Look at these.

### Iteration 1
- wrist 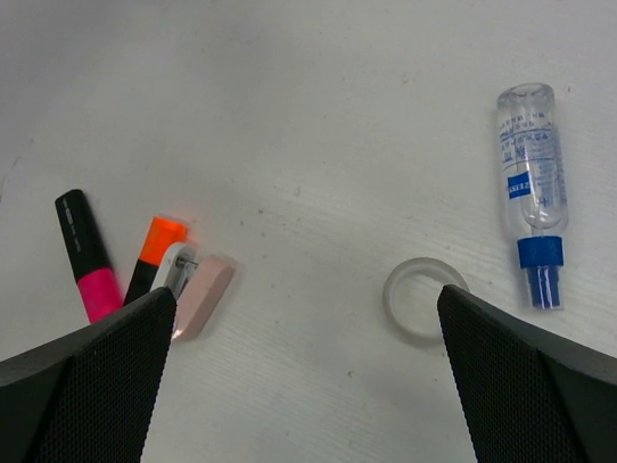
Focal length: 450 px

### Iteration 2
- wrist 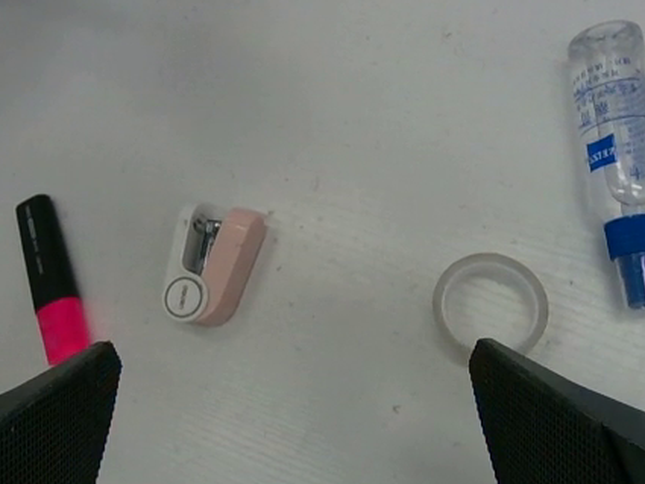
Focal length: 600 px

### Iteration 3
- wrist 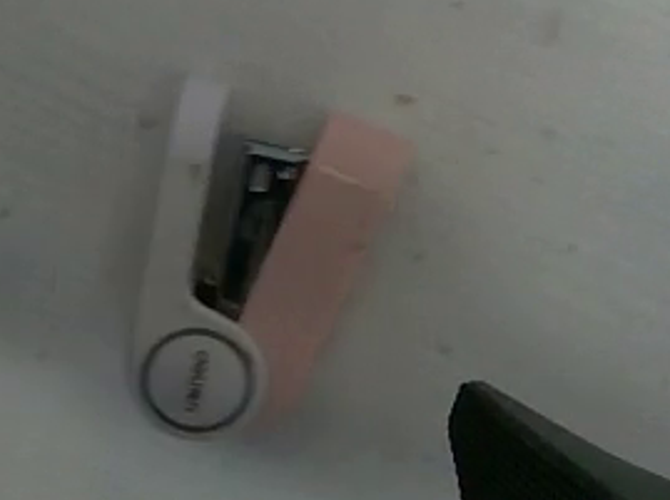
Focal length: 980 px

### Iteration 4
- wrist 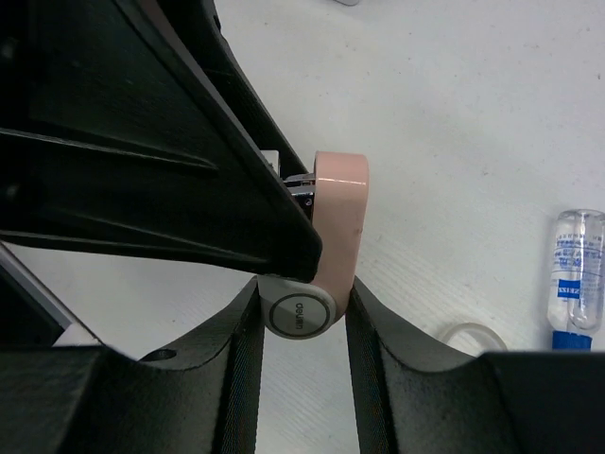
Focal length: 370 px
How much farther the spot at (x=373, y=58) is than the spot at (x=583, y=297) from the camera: 0.095 metres.
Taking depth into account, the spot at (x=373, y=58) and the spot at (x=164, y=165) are 0.320 metres apart.
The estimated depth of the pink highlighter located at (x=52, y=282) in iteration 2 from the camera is 0.334 metres.
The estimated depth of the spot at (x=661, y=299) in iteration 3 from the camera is 0.205 metres.
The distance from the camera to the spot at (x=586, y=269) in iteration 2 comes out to 0.281 metres.
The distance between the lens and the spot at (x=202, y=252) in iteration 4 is 0.092 metres.
